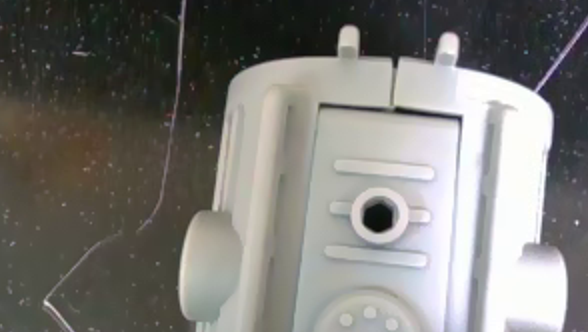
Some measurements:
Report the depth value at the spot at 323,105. 8.4 cm
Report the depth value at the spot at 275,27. 16.3 cm
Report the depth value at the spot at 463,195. 7.9 cm
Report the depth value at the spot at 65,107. 16.1 cm
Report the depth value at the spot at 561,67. 15.6 cm
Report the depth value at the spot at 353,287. 7.7 cm
